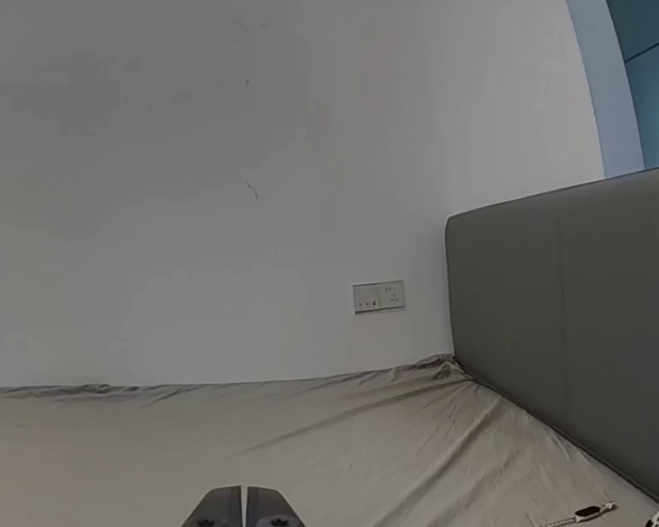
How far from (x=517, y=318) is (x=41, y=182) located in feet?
5.253

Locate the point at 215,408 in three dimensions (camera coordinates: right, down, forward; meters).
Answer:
(-0.320, 0.417, 1.285)

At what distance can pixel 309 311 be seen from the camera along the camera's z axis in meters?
1.585

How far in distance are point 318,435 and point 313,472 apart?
0.647 feet

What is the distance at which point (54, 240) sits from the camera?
149.3 centimetres

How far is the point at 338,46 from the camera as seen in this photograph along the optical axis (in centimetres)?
158.7

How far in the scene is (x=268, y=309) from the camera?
1.572m

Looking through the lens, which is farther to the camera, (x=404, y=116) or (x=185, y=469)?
(x=404, y=116)

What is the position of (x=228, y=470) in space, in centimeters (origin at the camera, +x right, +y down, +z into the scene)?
(-19.5, 41.8, 87.5)

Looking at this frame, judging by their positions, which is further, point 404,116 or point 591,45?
point 404,116

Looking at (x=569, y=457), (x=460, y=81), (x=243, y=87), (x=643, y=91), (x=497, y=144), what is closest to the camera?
(x=569, y=457)

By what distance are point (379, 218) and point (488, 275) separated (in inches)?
18.91

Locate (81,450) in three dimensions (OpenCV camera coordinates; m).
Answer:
(-0.585, 0.451, 0.964)

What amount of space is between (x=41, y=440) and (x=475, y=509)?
104.8cm

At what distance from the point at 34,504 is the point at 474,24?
5.194 feet

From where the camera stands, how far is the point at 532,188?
1.077 meters

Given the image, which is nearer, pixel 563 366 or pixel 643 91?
pixel 563 366

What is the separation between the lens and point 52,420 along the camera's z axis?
1.176 metres

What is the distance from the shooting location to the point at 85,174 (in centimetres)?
150.3

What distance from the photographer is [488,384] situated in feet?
4.195

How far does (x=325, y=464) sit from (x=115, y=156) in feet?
4.086

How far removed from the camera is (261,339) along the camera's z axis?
61.84 inches

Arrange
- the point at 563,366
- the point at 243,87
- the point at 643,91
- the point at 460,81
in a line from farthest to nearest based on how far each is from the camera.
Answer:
1. the point at 643,91
2. the point at 243,87
3. the point at 460,81
4. the point at 563,366
